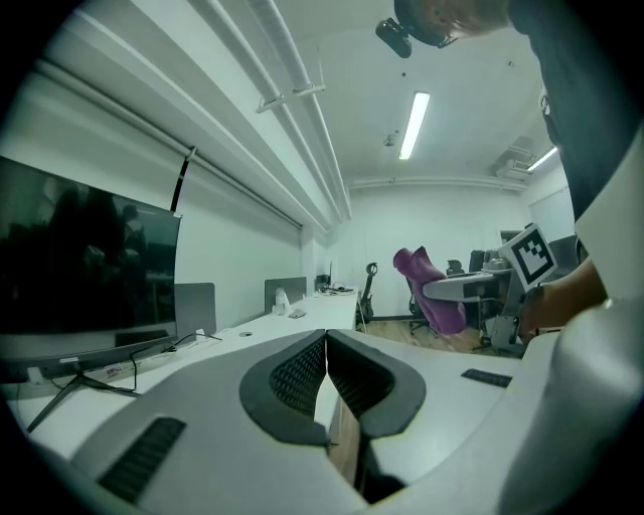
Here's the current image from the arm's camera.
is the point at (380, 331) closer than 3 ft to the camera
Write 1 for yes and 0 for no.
0

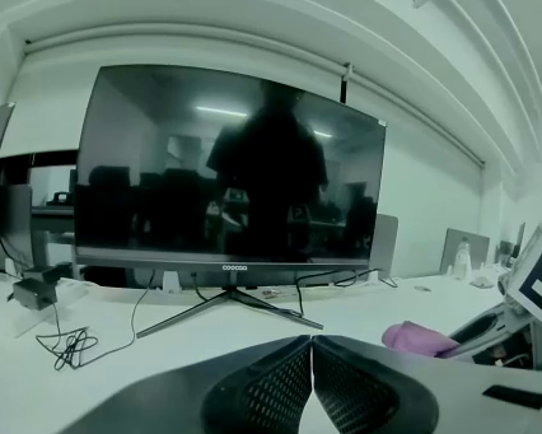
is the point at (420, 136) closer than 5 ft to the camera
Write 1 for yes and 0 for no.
1

